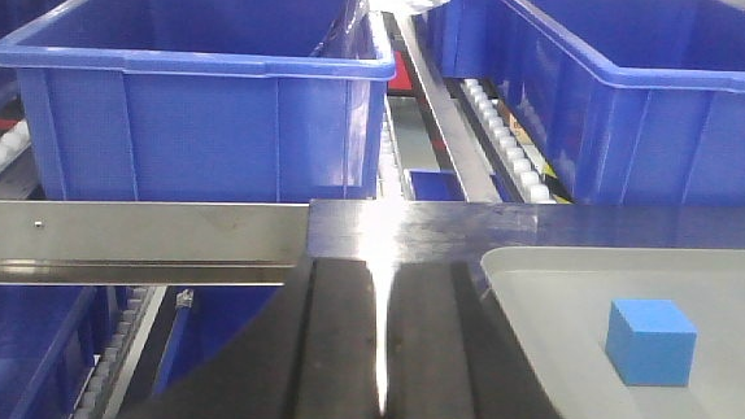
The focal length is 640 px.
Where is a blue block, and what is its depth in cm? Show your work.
Position in the image: (650, 341)
Edges: (605, 341), (694, 344)
Size in pixels = √((694 − 605)² + (344 − 341)²) = 89 px
Real size ≈ 4.8 cm
Depth = focal length × real size / size in pixels = 640 × 4.8 / 89 = 34.5 cm
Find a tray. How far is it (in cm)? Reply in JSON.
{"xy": [549, 302], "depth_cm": 43.4}
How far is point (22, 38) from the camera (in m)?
0.579
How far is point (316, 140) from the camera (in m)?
0.605
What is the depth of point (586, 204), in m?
0.620
